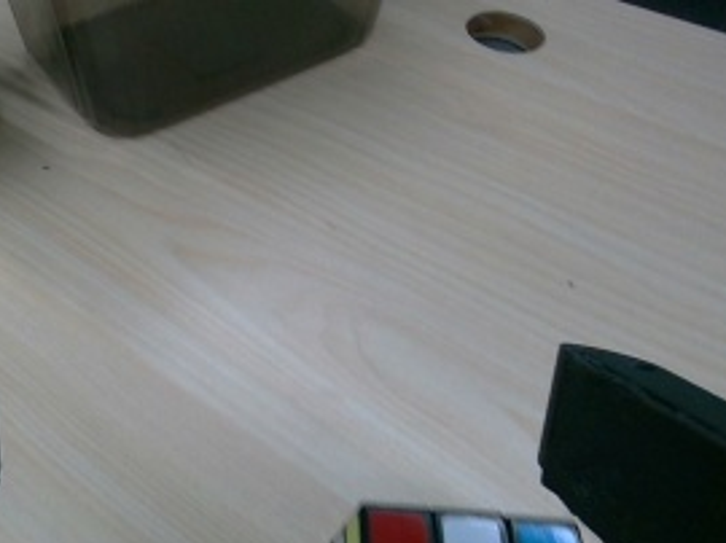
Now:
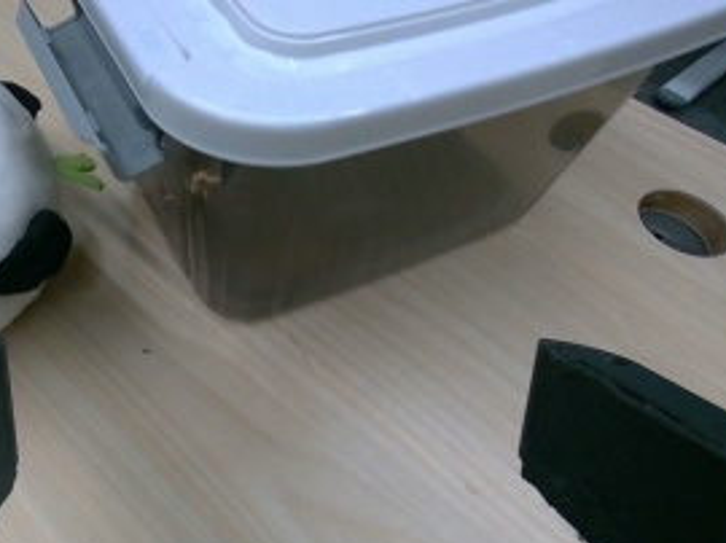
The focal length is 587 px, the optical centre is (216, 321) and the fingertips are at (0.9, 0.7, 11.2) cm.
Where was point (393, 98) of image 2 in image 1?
out of view
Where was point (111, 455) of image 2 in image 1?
[24, 243]
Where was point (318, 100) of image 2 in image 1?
out of view
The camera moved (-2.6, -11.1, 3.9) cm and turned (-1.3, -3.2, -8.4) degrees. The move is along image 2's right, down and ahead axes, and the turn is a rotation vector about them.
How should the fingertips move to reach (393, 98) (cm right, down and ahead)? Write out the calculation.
In image 1: out of view, so can't triangulate
Depth: about 15.9 cm
Right of the camera = (x - centre x) * depth / focal length = (393 - 216) * 15.9 / 587 = 4.8 cm
Down from the camera = (y - centre y) * depth / focal length = (98 - 321) * 15.9 / 587 = -6.0 cm
From the fingertips = (right, down, depth) - fingertips = (4.8, -6.0, 15.9) - (0.9, 0.7, 11.2) = (3.9, -6.7, 4.7) cm
Would the fingertips close on that exact spot? no
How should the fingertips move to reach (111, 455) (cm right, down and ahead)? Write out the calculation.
In image 1: (24, 243)
Lens distortion: small
Without the rotation = (24, 243) rotated by (1.3, 3.2, 8.4) degrees = (73, 206)
Disparity in y = 206 - 455 = -249 px
Pixels from centre = 206 - 321 = -115 px
Depth = (focal length * move down - pixels from centre * move ahead) / disparity = (587 * (-11.1) - (-115) * 3.9) / (-249) = (-6515.7 - (-448.5)) / (-249) = -6067.2 / (-249) = 24.4 cm
Right of the camera = (x - centre x) * depth / focal length = (111 - 216) * 24.4 / 587 = -4.4 cm
Down from the camera = (y - centre y) * depth / focal length = (455 - 321) * 24.4 / 587 = 5.6 cm
From the fingertips = (right, down, depth) - fingertips = (-4.4, 5.6, 24.4) - (0.9, 0.7, 11.2) = (-5.3, 4.9, 13.2) cm
Would the fingertips close on that exact spot? no
